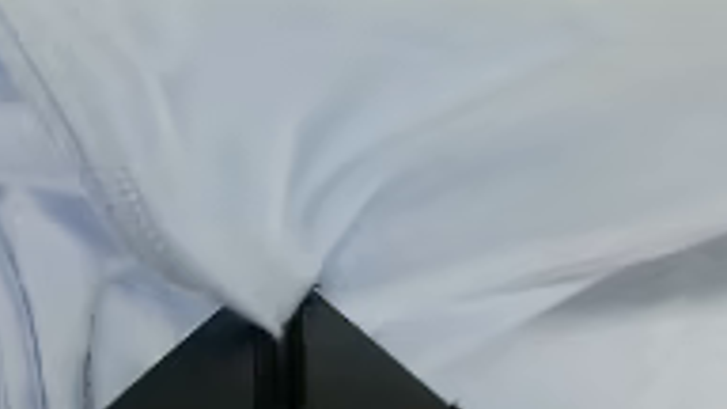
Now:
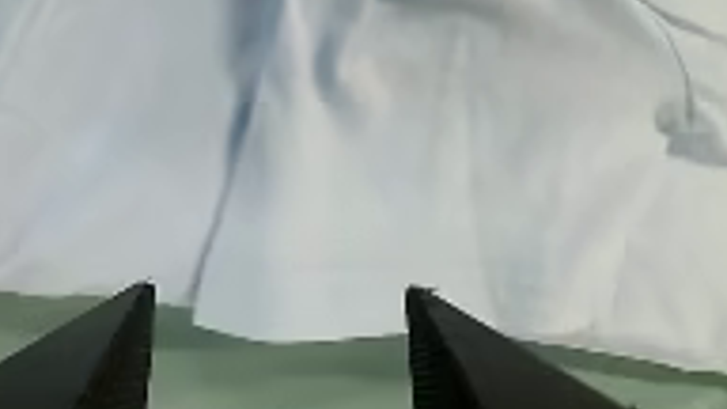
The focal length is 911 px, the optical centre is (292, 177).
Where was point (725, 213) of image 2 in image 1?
out of view
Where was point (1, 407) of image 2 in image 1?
on the gripper
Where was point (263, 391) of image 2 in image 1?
out of view
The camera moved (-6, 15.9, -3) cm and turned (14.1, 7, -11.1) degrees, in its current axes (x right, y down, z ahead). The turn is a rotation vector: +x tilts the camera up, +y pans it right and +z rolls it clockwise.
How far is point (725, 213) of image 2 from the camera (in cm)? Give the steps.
Same point in image 1: out of view, so can't triangulate
Depth ~ 39.6 cm
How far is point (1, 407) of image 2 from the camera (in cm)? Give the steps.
Same point in image 1: it moves with the camera, so can't triangulate
Depth ~ 7.9 cm
